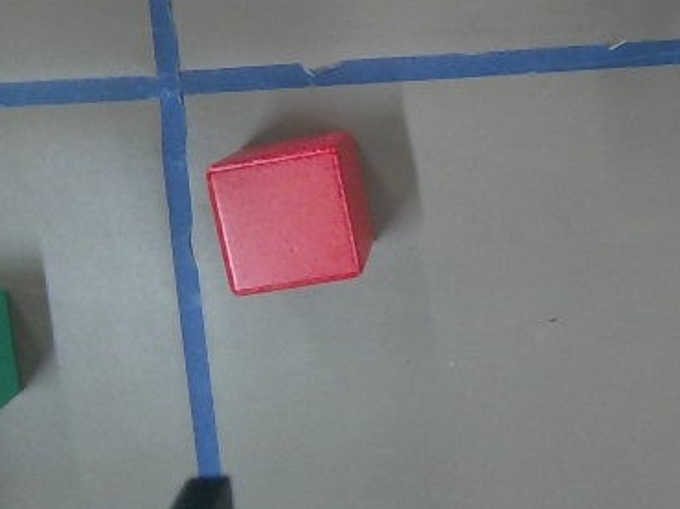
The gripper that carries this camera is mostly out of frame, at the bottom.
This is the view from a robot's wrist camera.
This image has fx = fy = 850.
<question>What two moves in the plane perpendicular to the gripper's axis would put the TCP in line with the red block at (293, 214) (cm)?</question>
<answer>left: 5.9 centimetres / up: 3.0 centimetres</answer>
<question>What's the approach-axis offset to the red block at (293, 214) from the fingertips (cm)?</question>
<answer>14.9 centimetres</answer>
